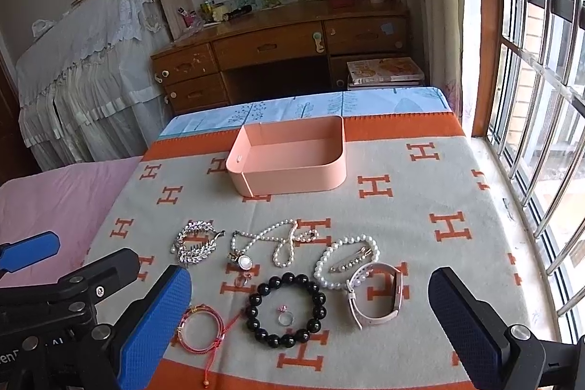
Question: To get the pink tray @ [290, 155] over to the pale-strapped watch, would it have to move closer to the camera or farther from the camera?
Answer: Closer

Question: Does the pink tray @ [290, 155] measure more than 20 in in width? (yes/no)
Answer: No

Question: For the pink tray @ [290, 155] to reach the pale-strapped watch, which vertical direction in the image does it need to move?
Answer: Down

